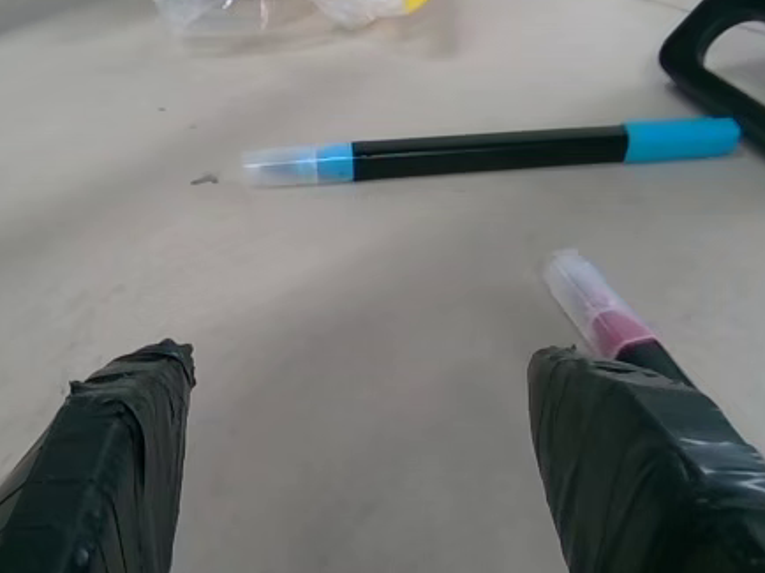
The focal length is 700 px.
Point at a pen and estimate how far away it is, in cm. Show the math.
Pixel: (693, 136)
Edge pixels: (245, 169), (740, 135)
Size in the image = √((740 − 245)² + (169 − 135)²) = 496 px
True size ≈ 14.8 cm
Distance = focal length × true size ÷ size in the image = 700 × 14.8 ÷ 496 = 20.9 cm
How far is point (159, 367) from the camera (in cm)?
9.4
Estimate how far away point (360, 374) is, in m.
0.16
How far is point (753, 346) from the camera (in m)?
0.15
